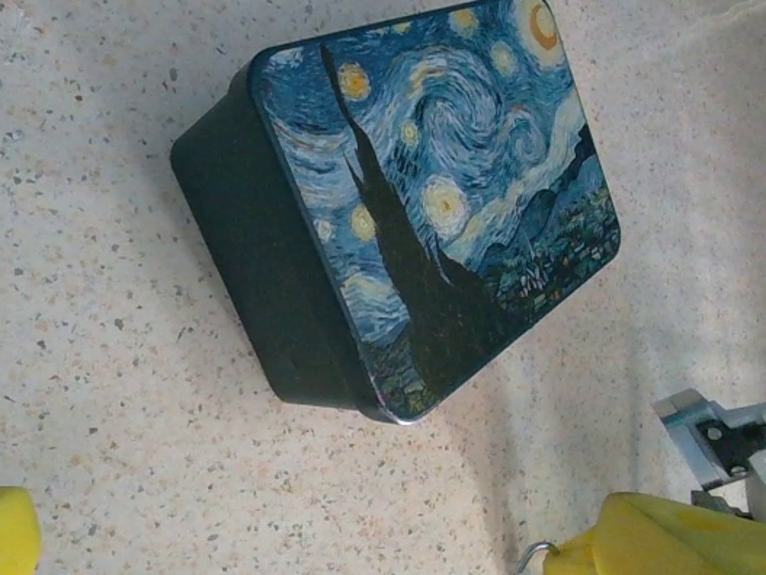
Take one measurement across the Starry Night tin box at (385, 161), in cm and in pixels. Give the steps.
Physical span ~ 12.7 cm
Edges: (343, 32), (460, 384)
Span in the image = sqrt((460 - 343)**2 + (384 - 32)**2) = 371 px
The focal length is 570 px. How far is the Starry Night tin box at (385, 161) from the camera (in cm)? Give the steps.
Distance from the camera = focal length * physical span / span in the image = 570 * 12.7 / 371 = 19.5 cm
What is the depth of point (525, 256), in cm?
23.0
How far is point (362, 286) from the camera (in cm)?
18.3
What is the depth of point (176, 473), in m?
0.220
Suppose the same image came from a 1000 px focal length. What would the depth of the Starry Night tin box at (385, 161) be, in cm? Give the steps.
Distance from the camera = focal length * physical span / span in the image = 1000 * 12.7 / 371 = 34.2 cm
